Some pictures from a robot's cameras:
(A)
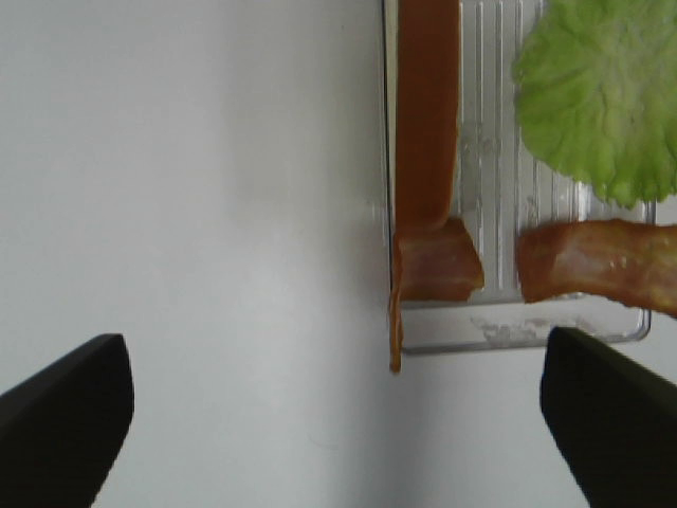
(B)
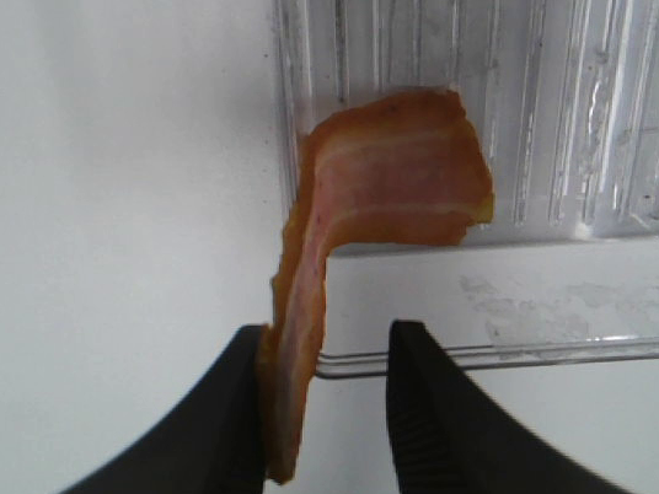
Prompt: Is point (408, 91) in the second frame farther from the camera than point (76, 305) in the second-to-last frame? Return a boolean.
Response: false

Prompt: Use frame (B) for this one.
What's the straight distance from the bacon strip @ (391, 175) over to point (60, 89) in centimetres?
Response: 9.7

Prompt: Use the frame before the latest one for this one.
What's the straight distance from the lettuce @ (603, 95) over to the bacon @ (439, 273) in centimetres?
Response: 12.7

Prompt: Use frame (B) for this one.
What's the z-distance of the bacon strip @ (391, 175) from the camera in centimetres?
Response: 17.9

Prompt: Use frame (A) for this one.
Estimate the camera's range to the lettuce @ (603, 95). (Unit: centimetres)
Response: 27.2

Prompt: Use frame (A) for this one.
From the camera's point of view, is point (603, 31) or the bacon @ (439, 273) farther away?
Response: bacon @ (439, 273)

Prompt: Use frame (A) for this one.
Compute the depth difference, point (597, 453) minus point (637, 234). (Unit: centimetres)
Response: -16.7

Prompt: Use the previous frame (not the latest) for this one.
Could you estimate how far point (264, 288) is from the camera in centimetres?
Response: 31.0

